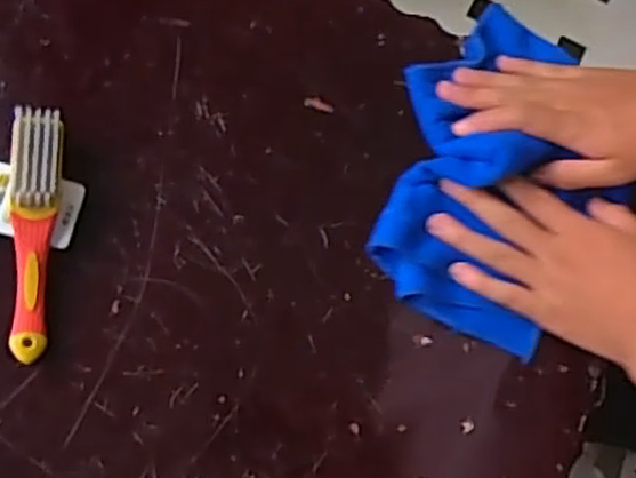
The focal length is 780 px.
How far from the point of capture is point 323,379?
1.733 ft

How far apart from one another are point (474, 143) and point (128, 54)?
26.0 cm

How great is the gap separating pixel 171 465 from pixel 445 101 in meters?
0.319

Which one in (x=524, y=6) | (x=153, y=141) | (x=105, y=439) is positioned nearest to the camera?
(x=105, y=439)

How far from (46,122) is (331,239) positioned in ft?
0.696

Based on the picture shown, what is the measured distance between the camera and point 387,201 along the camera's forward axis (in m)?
0.554

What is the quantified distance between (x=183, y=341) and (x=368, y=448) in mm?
143

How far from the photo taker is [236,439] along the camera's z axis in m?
0.511

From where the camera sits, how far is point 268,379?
1.719ft

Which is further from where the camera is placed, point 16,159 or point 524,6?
point 524,6

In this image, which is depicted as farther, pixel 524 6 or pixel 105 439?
pixel 524 6

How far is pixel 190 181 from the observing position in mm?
554

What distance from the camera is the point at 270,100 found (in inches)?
22.66

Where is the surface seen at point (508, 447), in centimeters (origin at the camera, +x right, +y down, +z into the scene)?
(12.7, 13.9, 52.7)

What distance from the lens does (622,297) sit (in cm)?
49.2

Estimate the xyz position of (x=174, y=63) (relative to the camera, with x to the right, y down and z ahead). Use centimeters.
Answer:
(-10.7, -13.0, 57.4)

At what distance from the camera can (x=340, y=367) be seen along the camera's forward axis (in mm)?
531

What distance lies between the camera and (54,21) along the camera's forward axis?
1.885 feet

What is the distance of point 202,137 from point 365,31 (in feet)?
0.492

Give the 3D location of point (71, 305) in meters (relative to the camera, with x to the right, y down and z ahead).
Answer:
(-0.167, 0.045, 0.521)

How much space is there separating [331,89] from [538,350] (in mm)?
238

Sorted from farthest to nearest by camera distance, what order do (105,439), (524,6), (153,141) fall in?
(524,6) → (153,141) → (105,439)
